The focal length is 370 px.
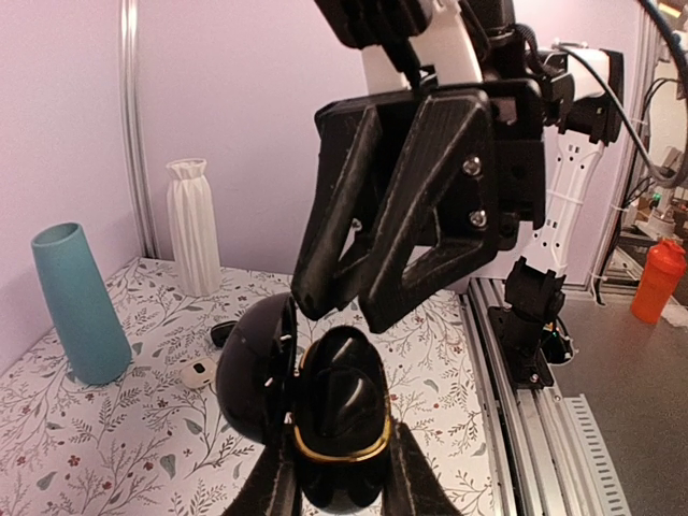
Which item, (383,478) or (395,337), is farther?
(395,337)

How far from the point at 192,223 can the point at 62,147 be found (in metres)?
0.291

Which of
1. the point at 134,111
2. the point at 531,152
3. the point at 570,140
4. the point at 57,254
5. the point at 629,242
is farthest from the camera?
the point at 629,242

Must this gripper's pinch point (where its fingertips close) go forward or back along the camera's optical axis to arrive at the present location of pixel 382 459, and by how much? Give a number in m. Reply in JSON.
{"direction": "back", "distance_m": 0.020}

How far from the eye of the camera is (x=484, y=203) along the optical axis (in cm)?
12.3

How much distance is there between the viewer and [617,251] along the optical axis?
0.894m

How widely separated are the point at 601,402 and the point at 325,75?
696 mm

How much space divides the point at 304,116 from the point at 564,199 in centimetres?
46.0

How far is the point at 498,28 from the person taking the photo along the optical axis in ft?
0.527

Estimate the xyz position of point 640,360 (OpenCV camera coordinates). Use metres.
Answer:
(0.524, 0.188, 0.474)

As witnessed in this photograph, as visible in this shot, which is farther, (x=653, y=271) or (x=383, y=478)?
(x=653, y=271)

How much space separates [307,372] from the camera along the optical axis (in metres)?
0.085

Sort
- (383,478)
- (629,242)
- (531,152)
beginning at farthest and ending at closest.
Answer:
(629,242)
(531,152)
(383,478)

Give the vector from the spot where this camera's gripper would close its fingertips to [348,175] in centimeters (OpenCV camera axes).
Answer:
(0.2, -7.7, 2.4)

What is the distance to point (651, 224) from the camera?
96.9cm

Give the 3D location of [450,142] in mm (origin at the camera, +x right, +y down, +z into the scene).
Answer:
(33, -33, 103)

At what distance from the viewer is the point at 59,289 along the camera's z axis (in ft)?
1.137

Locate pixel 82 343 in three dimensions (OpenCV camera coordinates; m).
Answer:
(-0.331, 0.116, 0.380)

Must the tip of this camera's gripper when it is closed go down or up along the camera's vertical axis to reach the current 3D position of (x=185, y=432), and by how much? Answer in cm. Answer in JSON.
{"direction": "down", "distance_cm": 16.1}

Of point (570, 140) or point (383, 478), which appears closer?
point (383, 478)

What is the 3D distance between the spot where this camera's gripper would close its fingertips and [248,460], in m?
0.326

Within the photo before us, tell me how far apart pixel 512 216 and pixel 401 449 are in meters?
0.106

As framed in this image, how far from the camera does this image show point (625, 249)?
0.906 m

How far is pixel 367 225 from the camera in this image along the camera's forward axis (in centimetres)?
15.2

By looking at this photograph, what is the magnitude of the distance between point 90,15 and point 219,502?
2.638 feet

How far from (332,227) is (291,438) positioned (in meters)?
0.060

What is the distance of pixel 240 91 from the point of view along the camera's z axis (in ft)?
2.075
